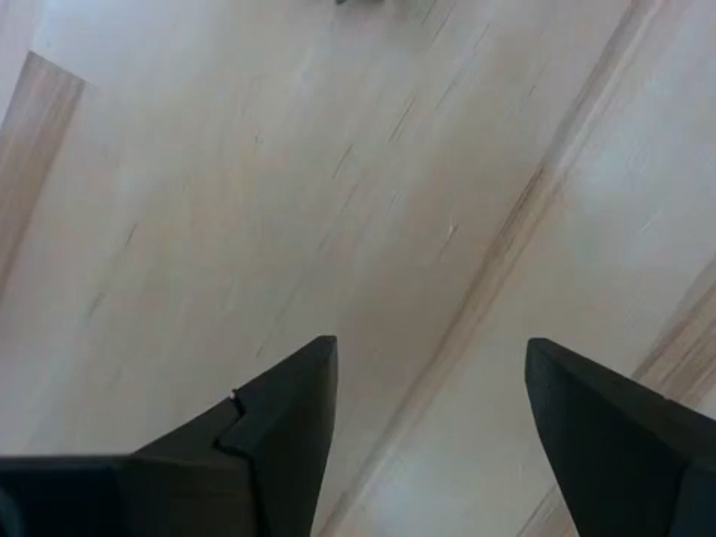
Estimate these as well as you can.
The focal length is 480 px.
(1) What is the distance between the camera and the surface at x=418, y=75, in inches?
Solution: ~5.6in
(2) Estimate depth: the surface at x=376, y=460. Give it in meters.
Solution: ~0.162m
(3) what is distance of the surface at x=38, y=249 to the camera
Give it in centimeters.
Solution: ~17.5cm
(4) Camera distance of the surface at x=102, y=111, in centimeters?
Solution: ~16.3cm
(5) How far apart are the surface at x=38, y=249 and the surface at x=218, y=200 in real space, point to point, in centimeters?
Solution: ~7.0cm
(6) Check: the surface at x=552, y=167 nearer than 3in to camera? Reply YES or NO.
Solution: NO
